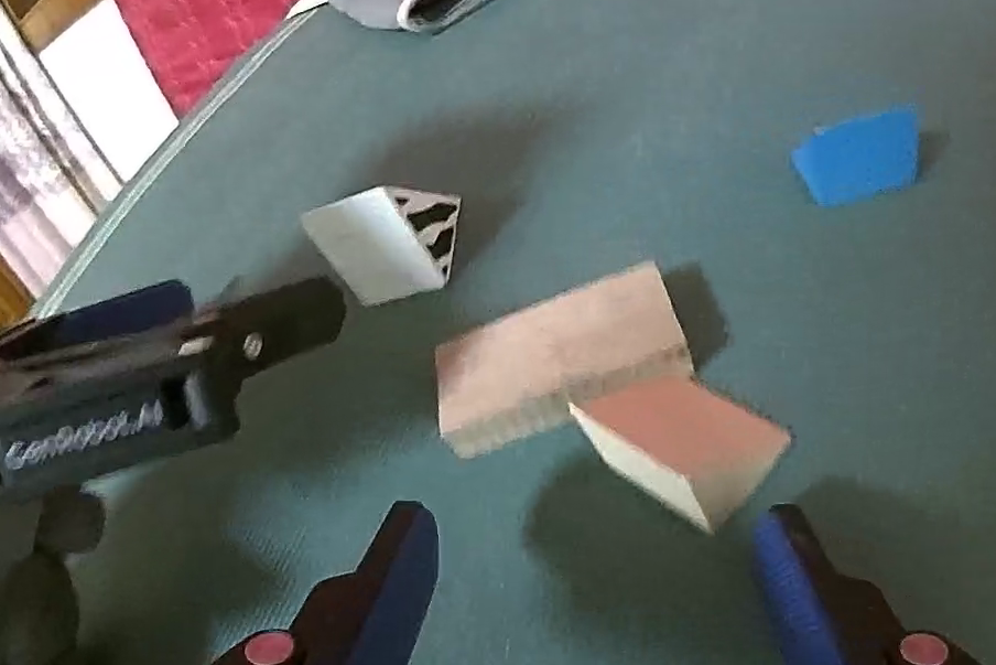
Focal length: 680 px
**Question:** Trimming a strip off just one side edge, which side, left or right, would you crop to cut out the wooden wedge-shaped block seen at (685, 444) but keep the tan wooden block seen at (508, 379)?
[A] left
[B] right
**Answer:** B

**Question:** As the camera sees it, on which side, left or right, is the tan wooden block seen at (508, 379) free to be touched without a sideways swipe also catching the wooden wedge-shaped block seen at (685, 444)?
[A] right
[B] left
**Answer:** B

